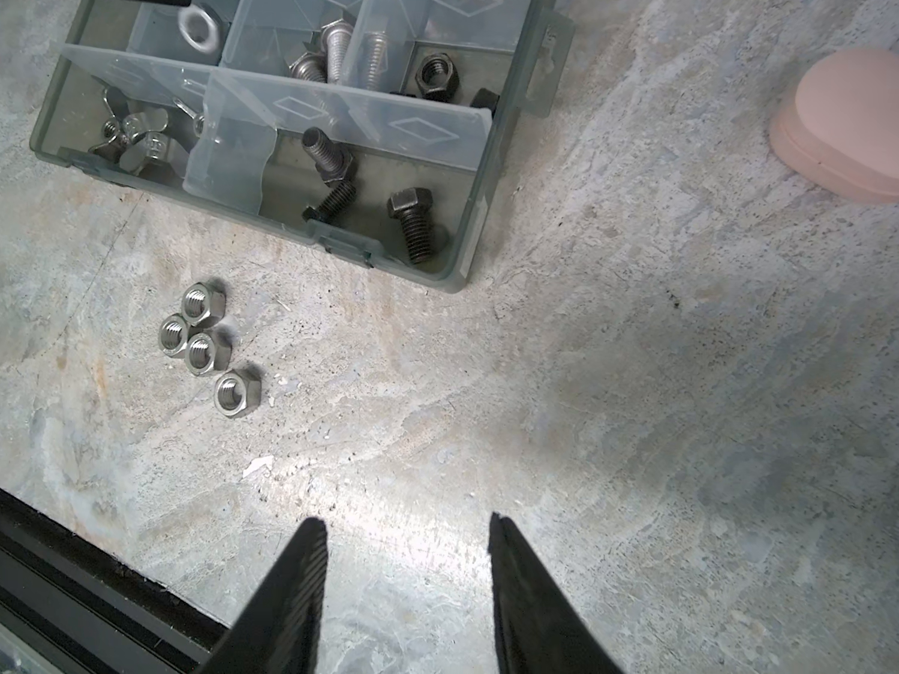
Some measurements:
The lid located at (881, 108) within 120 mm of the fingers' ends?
no
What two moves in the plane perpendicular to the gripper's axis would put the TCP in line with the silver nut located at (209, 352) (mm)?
117 mm left and 49 mm down
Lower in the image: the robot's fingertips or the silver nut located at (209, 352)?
the robot's fingertips
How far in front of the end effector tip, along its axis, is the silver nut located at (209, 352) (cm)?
15.2 cm
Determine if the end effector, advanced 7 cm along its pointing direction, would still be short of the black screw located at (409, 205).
yes
